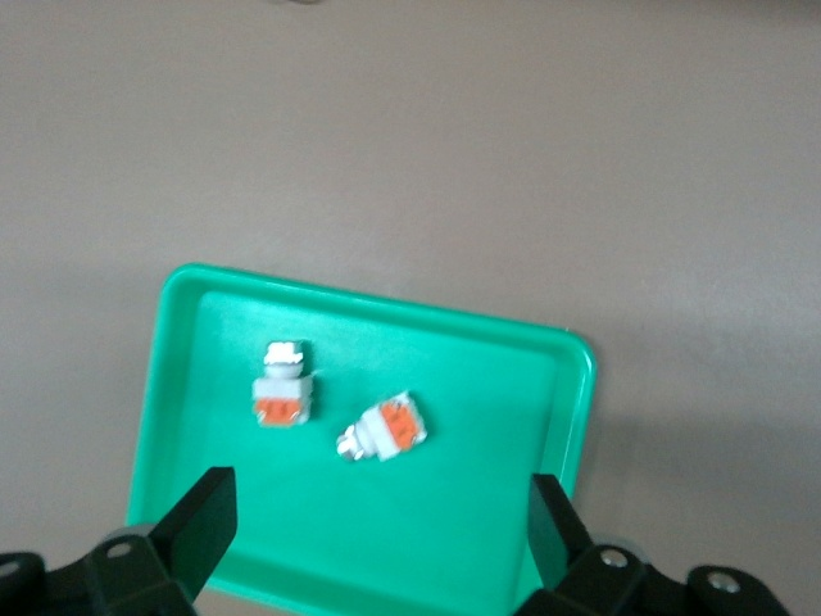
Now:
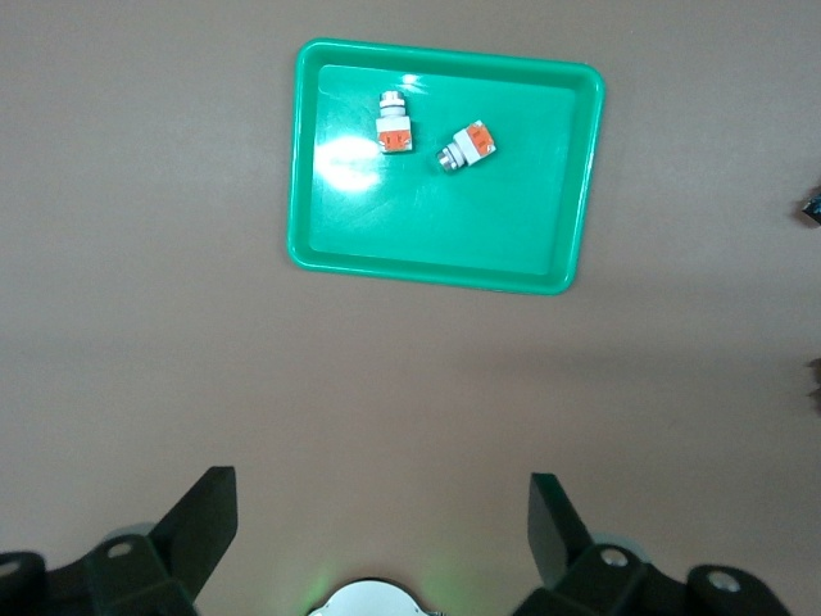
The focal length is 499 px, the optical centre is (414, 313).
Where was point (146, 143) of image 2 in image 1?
out of view
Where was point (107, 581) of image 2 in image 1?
on the gripper
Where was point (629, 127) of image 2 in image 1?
[638, 418]
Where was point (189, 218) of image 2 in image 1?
[19, 468]
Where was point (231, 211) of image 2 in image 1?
[73, 465]
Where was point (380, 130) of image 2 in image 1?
[259, 395]
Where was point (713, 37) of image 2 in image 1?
[772, 301]
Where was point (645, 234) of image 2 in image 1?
hidden
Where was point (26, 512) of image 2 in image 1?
out of view
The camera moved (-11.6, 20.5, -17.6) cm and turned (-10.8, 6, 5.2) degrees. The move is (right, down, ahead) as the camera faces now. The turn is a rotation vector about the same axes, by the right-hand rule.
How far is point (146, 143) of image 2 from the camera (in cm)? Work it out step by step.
Same point in image 1: out of view, so can't triangulate
Depth by eye ≈ 58.3 cm
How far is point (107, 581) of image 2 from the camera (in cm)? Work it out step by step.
Same point in image 1: it moves with the camera, so can't triangulate
Depth by eye ≈ 9.4 cm
